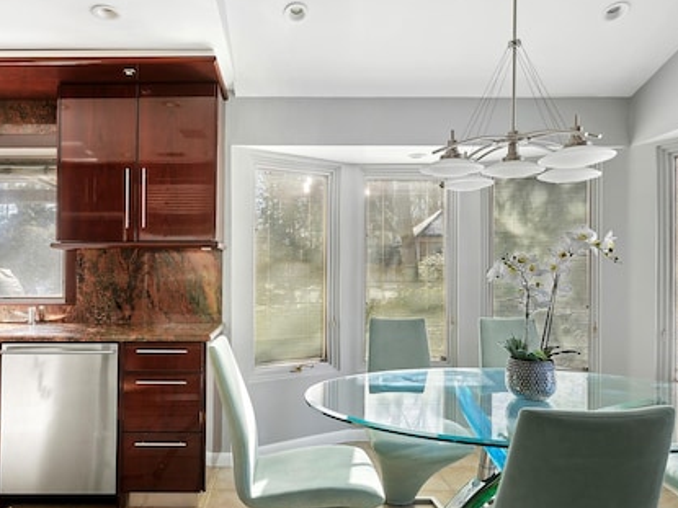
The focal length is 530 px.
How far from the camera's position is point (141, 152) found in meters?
3.08

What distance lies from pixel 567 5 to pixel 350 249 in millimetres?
1964

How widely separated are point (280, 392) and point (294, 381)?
13cm

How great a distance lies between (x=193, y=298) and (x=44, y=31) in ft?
5.48

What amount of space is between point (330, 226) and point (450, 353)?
126 cm

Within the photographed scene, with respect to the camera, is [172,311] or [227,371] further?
[172,311]

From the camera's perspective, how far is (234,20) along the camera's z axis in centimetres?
292

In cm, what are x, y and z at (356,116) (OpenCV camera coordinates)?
(12, -89, 352)

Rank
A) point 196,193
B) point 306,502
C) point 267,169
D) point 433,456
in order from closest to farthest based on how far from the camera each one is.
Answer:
point 306,502
point 433,456
point 196,193
point 267,169

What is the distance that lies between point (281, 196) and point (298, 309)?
0.80 m

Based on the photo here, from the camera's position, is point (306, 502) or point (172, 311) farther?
point (172, 311)

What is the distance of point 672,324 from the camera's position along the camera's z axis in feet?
11.0

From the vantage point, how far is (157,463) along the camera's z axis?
2.77 m

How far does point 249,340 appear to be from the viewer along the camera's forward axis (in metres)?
3.47

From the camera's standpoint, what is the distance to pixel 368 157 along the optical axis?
148 inches

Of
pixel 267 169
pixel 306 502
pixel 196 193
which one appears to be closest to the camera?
pixel 306 502

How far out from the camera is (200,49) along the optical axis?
2.86m

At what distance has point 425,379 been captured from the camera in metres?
2.41

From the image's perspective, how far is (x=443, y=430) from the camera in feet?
5.48

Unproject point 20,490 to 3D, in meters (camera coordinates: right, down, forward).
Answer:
(-1.66, 1.24, 2.73)

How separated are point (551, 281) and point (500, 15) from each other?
1595 millimetres

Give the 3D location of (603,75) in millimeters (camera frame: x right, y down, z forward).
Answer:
(1646, -1104, 3366)

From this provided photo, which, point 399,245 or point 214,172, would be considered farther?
point 399,245
